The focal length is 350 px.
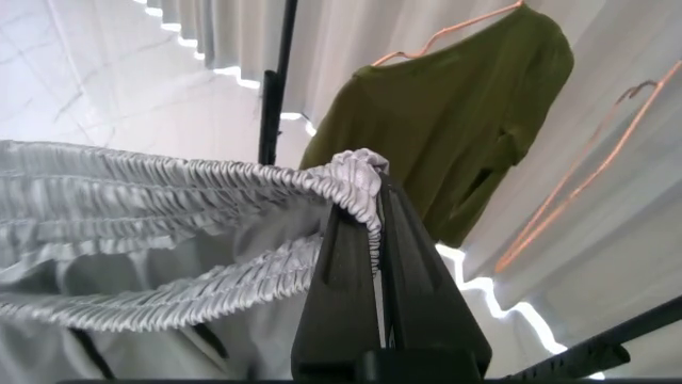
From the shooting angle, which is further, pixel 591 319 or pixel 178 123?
pixel 178 123

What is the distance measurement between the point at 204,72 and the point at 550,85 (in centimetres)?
189.5

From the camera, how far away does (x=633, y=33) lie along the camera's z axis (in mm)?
788

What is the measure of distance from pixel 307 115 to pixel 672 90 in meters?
1.33

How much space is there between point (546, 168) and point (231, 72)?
5.388 ft

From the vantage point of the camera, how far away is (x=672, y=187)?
33.56 inches

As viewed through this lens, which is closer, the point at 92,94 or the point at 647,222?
the point at 647,222

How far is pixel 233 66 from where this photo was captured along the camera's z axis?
6.263 ft

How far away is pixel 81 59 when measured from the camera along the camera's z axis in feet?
5.84

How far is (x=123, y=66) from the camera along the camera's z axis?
5.969ft

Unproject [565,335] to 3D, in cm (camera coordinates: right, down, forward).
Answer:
(83.7, 52.7, 123.2)

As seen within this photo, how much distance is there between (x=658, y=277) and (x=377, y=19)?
1.19 meters

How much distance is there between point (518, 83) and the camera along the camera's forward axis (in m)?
0.47

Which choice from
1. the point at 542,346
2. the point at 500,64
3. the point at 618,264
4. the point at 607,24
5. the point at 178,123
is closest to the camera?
the point at 500,64

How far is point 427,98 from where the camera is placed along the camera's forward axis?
46.6 centimetres

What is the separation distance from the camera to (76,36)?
1.91 m

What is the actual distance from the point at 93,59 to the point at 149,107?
0.51m

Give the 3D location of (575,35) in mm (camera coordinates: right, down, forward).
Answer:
(617, -399, 867)

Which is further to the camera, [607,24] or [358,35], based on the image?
[358,35]

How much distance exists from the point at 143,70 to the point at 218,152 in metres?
0.74

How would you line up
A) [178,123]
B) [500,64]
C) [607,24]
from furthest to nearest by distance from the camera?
1. [178,123]
2. [607,24]
3. [500,64]

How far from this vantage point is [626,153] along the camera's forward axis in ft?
2.90

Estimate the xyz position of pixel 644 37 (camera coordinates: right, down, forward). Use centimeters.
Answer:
(71.3, -35.4, 77.8)
